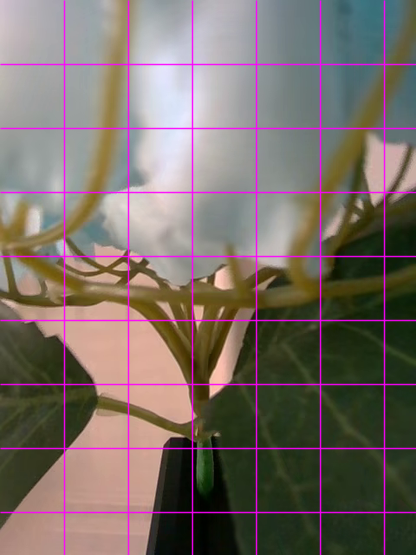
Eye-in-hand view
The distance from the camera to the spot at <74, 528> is 0.40 m.
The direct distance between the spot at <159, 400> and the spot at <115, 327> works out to 0.10 m.
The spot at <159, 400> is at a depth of 0.40 m.
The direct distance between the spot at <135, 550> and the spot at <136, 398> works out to 0.19 m.
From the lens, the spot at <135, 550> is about 0.41 m away.
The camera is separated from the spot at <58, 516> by 0.40 m.
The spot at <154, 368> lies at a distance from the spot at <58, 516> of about 0.22 m.
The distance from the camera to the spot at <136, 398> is 0.40 m.
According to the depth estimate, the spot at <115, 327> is 0.40 m from the camera.
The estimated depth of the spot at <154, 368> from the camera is 0.40 m.
